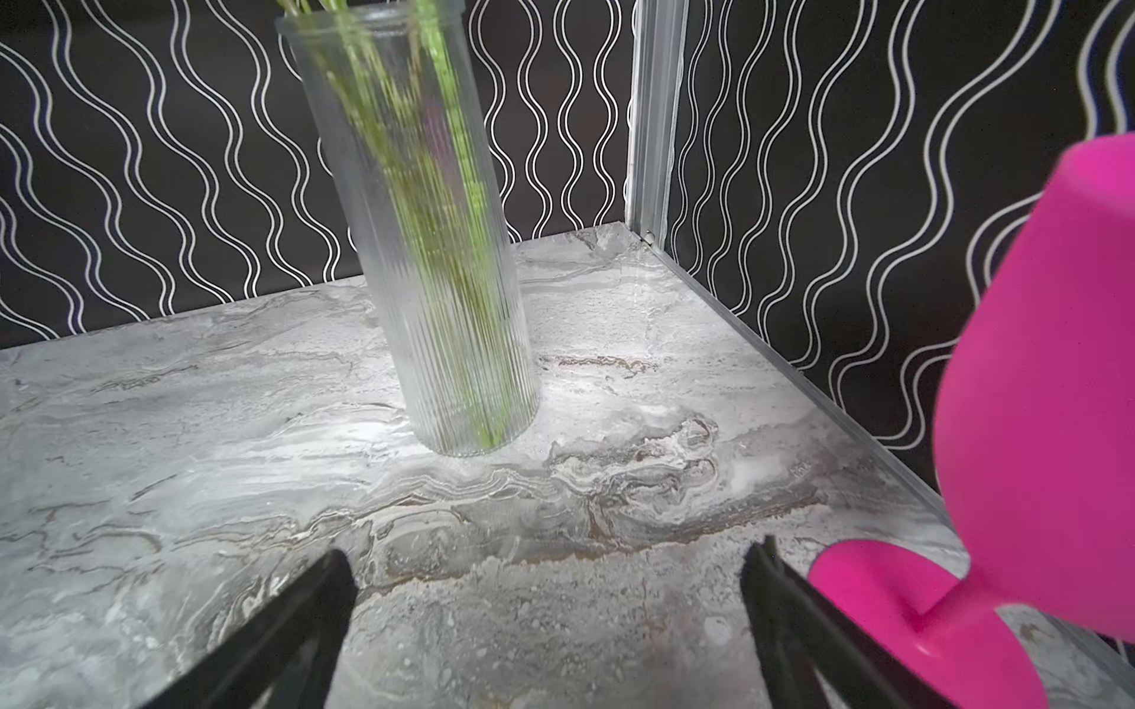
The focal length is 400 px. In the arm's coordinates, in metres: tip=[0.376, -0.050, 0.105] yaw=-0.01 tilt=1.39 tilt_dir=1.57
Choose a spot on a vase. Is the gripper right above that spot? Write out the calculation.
Vase: pixel (384, 67)
Spot straight below the gripper: (560, 696)
Gap right in the picture ≈ -0.047 m
Gap up in the picture ≈ 0.120 m
Picture right, in the arm's axes = (cos(yaw), sin(yaw)) = (cos(-0.01), sin(-0.01)) = (1.000, -0.010)
Picture up, in the arm's axes = (-sin(yaw), cos(yaw)) = (0.010, 1.000)
Move = gap right * picture right + gap up * picture up = -0.047 * (1.000, -0.010) + 0.120 * (0.010, 1.000) = (-0.046, 0.120) m
Target = tip + move = (0.376, -0.050) + (-0.046, 0.120) = (0.330, 0.070) m
Length of the move = sqrt((-0.046)^2 + 0.120^2) = 0.129 m
Lined up (within 0.02 m)? 0.129 >= 0.02, so no
